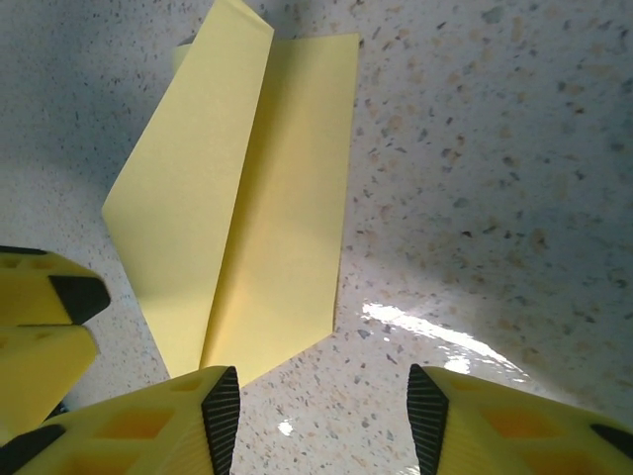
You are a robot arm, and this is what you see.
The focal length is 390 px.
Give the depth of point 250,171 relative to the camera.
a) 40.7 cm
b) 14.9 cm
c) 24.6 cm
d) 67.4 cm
b
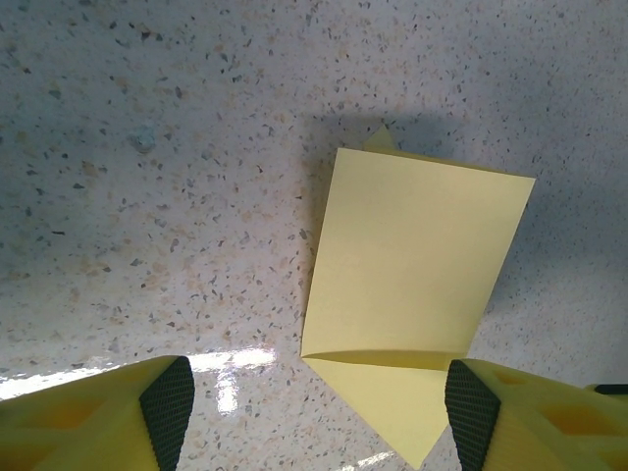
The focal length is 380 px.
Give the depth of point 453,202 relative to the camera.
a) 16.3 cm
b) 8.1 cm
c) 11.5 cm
a
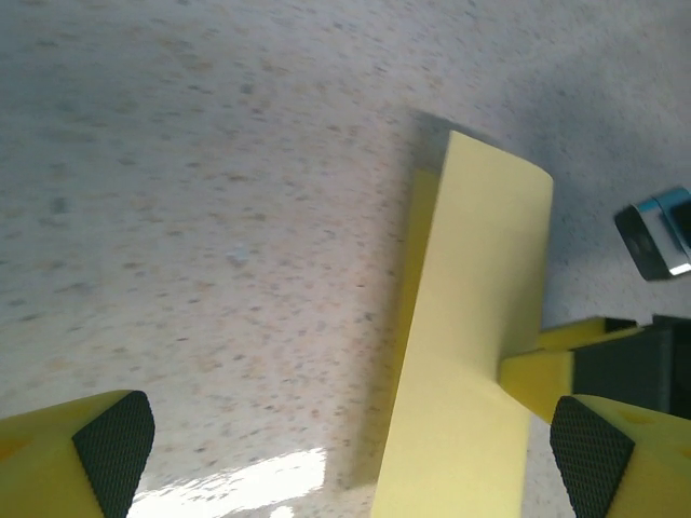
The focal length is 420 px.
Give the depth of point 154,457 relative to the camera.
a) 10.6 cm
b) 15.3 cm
b
